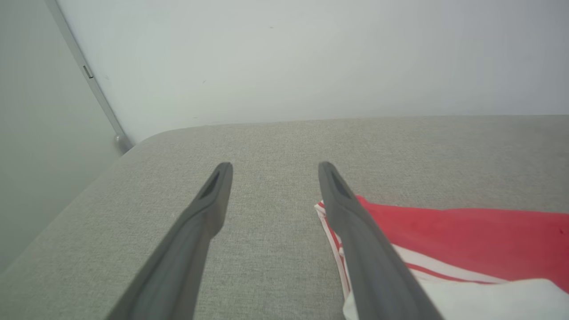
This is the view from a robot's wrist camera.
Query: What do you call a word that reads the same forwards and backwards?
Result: A word that reads the same in both directions is called a palindrome.
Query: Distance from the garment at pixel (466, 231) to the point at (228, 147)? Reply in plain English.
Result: The garment at pixel (466, 231) lies at a distance from the point at (228, 147) of about 33 cm.
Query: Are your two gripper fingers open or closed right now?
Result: Open
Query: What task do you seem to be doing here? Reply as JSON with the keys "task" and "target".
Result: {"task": "handling or folding cloth", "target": "red and white fabric"}
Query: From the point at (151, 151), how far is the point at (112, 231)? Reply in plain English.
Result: Between the point at (151, 151) and the point at (112, 231), the distance is 18 cm.
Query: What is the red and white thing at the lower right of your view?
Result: It is a piece of fabric, possibly a garment, lying on the grey surface.
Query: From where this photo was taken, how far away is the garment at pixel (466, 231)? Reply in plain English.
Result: From the lens, the garment at pixel (466, 231) is about 19 cm away.
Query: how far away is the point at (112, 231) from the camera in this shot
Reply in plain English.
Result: As far as I can tell, the point at (112, 231) is 25 cm from the camera.
